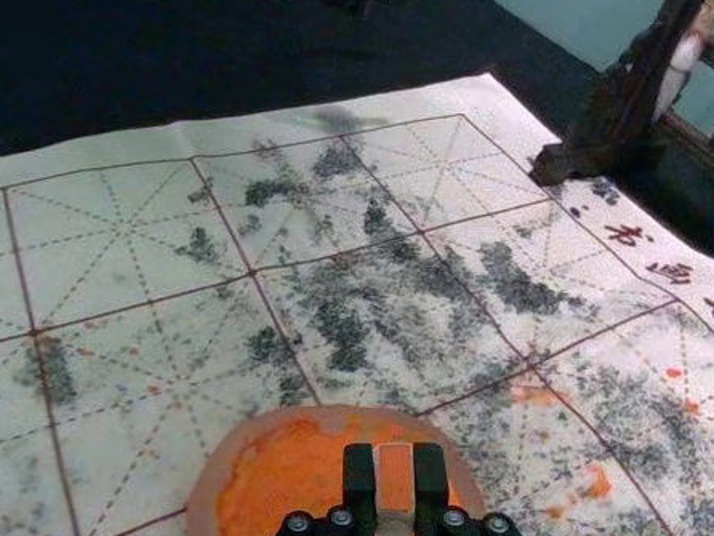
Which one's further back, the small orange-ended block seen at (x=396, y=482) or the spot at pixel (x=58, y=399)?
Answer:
spot at pixel (x=58, y=399)
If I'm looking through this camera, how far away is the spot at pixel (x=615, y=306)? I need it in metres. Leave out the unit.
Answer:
0.323
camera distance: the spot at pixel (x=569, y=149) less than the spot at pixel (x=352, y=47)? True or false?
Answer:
True
